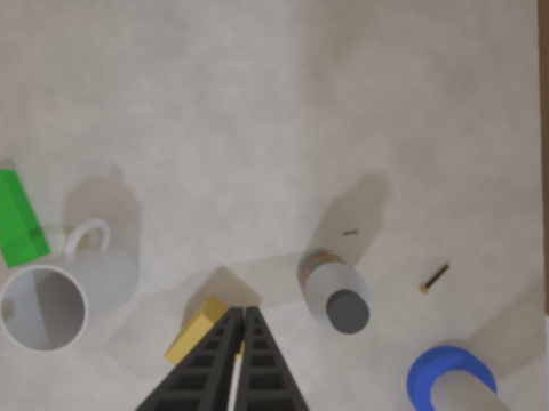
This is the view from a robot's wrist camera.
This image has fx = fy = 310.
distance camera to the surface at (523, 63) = 344mm
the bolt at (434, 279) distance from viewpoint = 346mm
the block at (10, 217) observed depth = 319mm
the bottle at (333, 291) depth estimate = 243mm
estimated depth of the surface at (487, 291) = 355mm
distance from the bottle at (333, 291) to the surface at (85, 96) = 330mm
